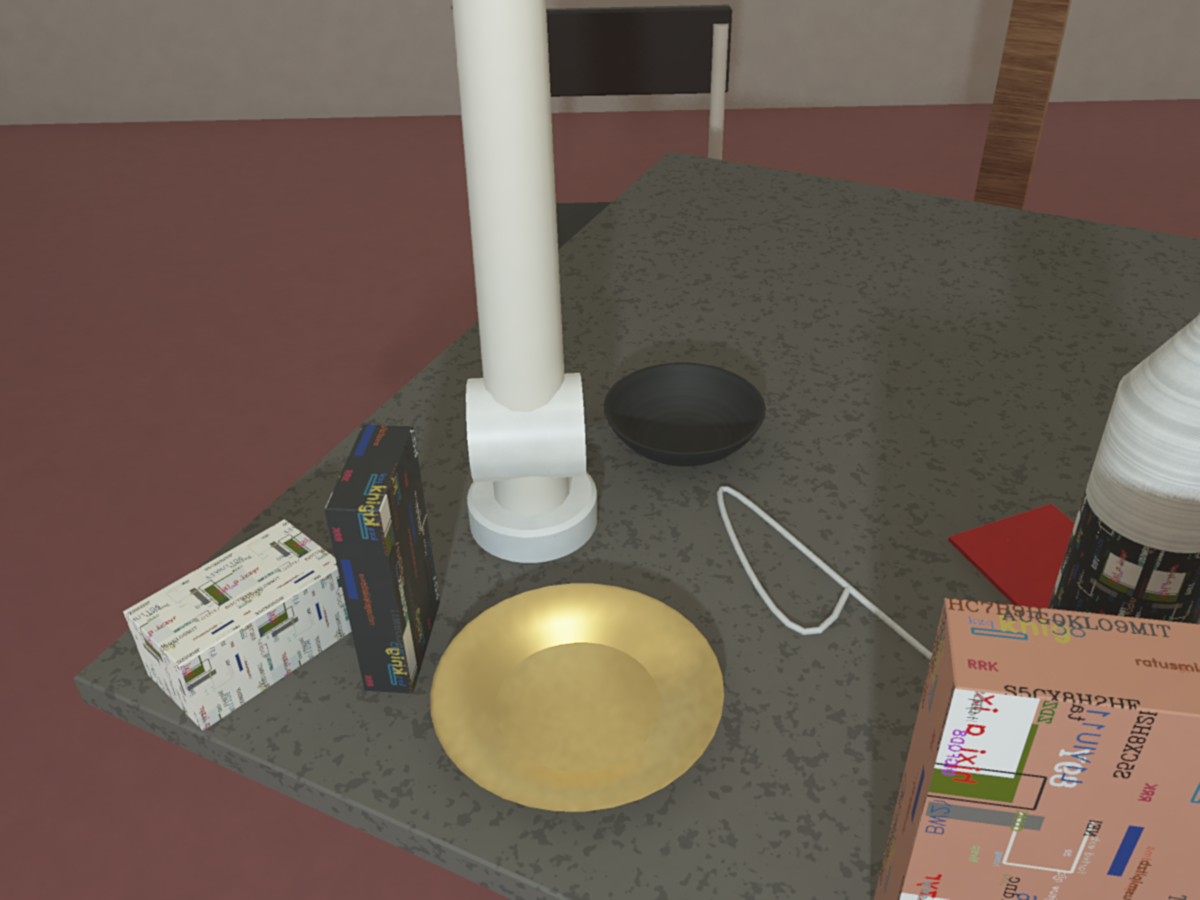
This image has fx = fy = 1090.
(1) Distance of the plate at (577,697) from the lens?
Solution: 76.4 cm
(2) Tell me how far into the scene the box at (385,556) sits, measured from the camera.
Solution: 69.6 cm
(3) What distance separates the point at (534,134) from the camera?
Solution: 74.3 cm
